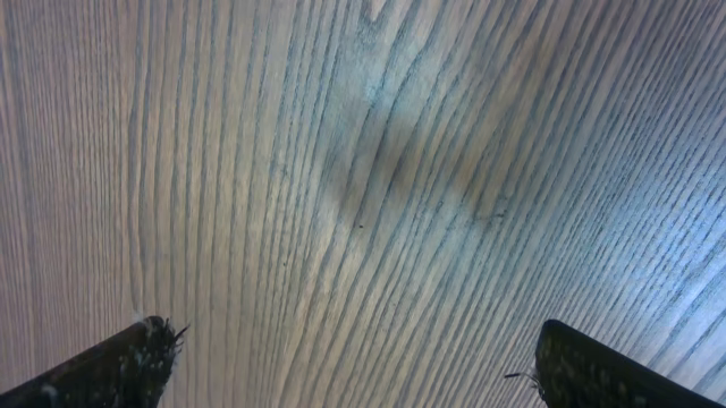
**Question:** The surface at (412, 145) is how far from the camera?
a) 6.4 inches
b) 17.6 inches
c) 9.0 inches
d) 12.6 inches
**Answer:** a

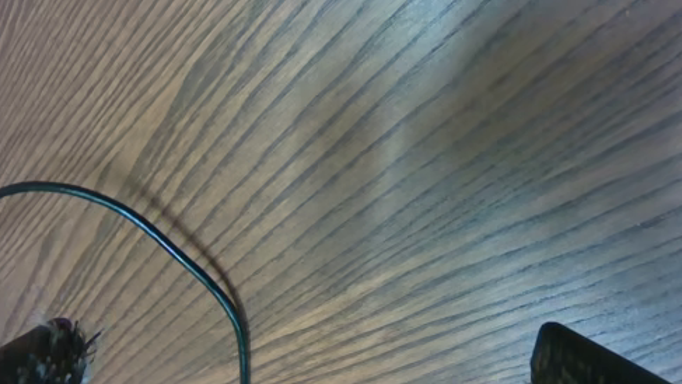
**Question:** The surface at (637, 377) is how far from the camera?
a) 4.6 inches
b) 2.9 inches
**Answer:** b

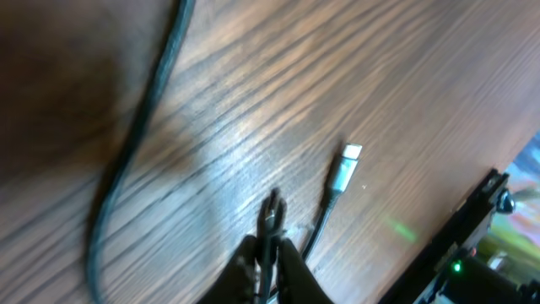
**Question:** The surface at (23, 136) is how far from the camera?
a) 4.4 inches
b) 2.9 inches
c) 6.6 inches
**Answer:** b

